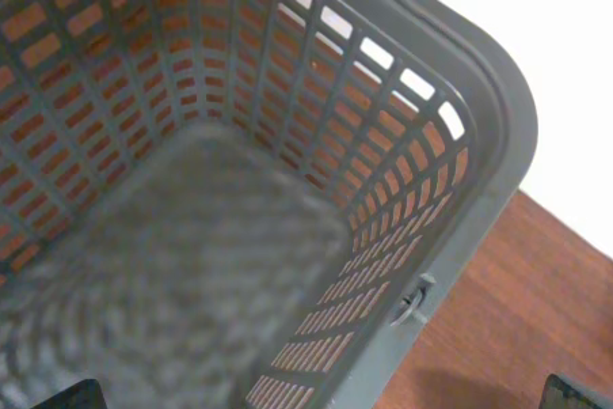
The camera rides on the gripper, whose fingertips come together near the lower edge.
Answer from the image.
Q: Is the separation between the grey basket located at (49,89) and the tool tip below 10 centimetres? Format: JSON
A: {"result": false}
